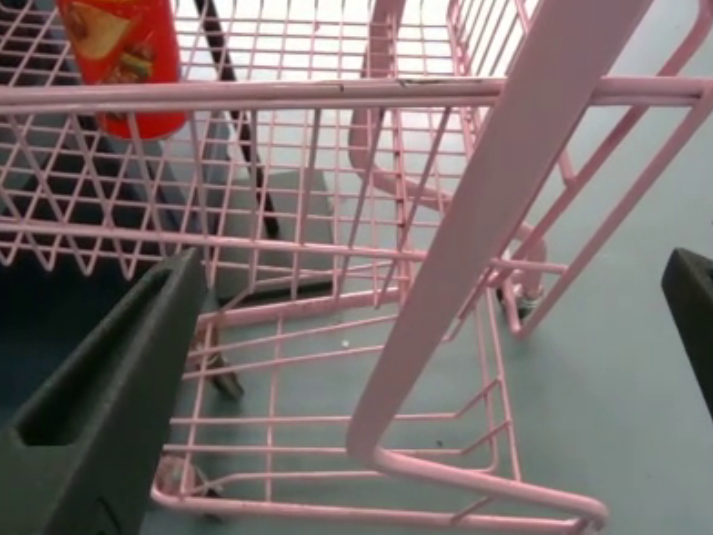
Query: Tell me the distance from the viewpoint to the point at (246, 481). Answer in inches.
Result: 31.8 in
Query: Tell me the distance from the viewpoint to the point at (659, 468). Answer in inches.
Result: 32.9 in
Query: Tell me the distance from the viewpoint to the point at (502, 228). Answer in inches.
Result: 9.3 in
